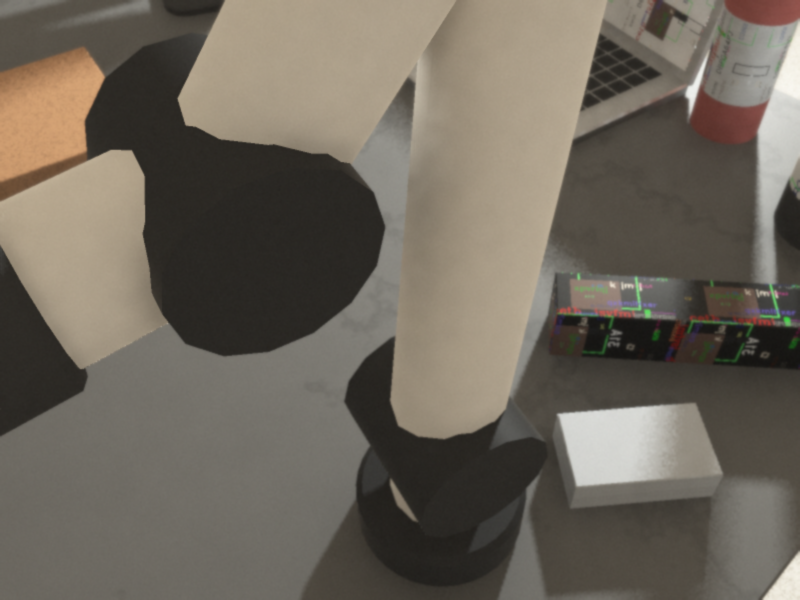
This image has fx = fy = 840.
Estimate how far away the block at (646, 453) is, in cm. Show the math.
Actual size ~ 9.2 cm
Edge pixels: (559, 461), (712, 448)
Size in pixels = sqrt((712 - 559)**2 + (461 - 448)**2) = 154 px
Distance = focal length * actual size / size in pixels = 840 * 9.2 / 154 = 50.2 cm
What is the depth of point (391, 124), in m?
0.766
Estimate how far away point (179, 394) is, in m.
0.573
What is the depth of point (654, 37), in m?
0.796
